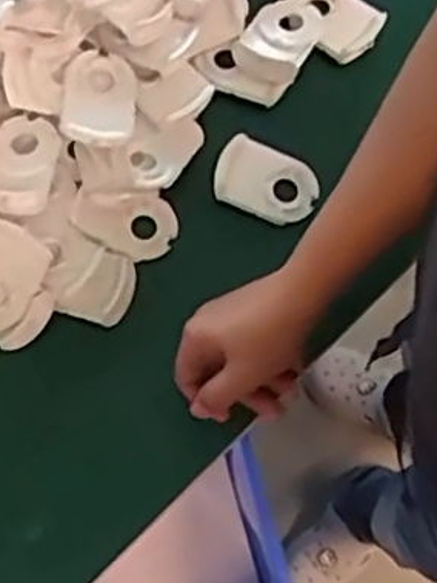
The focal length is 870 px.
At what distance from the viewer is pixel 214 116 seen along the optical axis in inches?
28.47

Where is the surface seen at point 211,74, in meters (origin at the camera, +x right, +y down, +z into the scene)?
(-0.006, -0.183, 0.747)

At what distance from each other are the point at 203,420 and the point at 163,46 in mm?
298

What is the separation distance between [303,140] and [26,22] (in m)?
0.239

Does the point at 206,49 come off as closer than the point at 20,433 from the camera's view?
No

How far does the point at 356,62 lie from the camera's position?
0.745 meters

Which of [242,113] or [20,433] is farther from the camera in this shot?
[242,113]

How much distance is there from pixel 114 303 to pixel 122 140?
12.8 centimetres

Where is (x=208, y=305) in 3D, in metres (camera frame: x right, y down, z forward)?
(-0.008, 0.011, 0.652)

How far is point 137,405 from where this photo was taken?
2.196ft

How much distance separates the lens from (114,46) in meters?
0.734

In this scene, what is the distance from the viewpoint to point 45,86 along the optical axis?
691 millimetres

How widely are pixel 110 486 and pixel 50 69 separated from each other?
0.328 m

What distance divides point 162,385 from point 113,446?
0.060 m

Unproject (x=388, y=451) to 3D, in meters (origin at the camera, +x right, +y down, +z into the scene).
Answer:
(0.290, 0.275, 1.490)

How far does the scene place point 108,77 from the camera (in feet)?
2.305

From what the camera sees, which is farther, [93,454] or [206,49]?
[206,49]

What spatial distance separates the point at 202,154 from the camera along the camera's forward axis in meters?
0.715

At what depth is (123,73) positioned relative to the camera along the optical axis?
70.8 cm

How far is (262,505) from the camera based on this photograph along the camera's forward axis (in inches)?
56.48

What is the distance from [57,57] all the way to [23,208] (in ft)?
0.417
